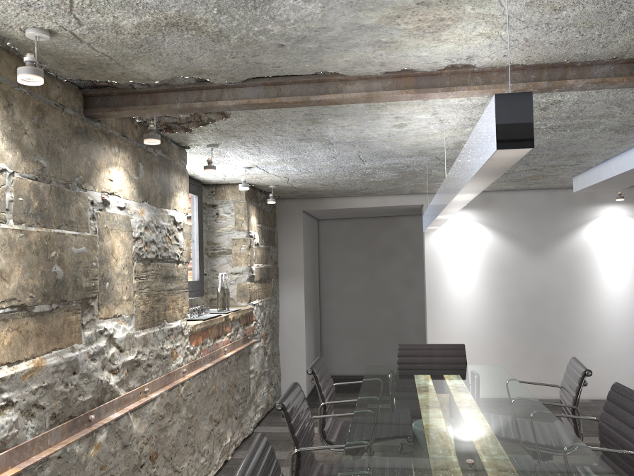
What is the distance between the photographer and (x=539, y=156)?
14.8ft

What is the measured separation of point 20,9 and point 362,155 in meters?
2.75

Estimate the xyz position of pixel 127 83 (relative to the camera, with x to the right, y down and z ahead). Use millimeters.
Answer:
(-758, -617, 2502)

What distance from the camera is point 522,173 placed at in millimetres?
5354

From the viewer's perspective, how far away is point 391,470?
2.12 meters

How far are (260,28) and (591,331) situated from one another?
556cm

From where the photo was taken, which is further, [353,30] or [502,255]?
[502,255]

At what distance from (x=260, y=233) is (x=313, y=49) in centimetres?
388

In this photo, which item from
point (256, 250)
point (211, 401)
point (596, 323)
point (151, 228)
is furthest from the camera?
point (596, 323)

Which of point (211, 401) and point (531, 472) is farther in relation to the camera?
point (211, 401)

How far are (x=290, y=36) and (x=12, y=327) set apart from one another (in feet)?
4.33

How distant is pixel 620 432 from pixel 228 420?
2.77m

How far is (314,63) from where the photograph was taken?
231 centimetres

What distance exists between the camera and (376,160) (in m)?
4.48

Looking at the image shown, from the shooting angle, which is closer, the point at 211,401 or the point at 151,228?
the point at 151,228

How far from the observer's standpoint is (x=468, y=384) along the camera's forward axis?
3591 millimetres

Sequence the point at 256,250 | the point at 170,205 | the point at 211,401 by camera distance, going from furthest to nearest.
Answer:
the point at 256,250 > the point at 211,401 > the point at 170,205

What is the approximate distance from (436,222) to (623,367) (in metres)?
4.04

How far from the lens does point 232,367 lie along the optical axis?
4.74m

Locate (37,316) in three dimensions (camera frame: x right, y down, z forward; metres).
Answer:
(-0.98, 0.28, 2.19)

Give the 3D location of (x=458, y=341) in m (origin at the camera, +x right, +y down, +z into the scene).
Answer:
(1.48, 1.08, 6.54)

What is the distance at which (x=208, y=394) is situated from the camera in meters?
4.12

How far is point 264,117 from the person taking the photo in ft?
10.2
